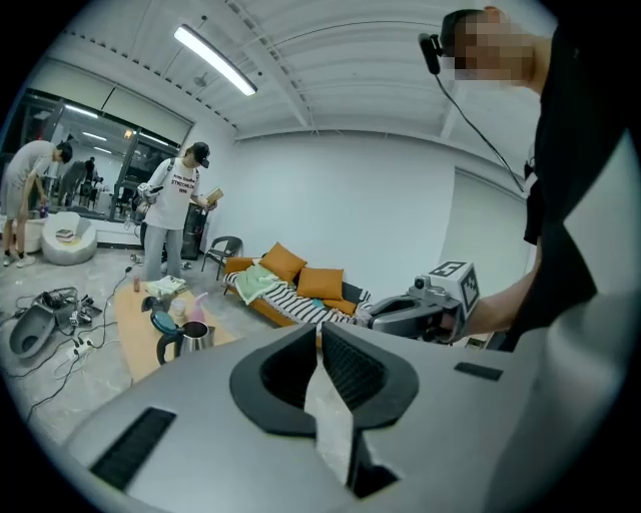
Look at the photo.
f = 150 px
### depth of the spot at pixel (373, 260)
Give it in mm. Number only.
1701

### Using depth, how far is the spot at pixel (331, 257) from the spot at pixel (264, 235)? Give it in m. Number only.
1.099

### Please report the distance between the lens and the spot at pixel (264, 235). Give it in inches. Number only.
88.6

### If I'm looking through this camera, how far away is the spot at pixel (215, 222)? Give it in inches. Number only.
107.1

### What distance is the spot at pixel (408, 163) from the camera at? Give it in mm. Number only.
1560

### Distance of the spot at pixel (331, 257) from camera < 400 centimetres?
yes

